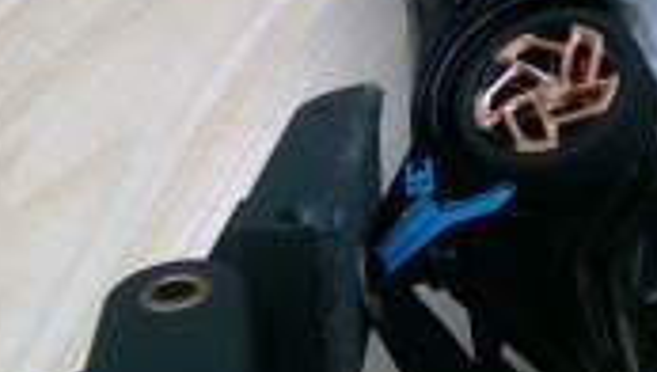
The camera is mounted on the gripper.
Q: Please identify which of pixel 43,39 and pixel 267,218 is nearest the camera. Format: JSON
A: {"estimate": "pixel 267,218"}
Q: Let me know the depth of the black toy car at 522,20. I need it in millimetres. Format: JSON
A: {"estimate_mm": 86}
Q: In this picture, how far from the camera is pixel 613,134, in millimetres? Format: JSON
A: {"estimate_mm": 75}
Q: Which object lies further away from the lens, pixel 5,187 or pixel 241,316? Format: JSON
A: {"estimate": "pixel 5,187"}
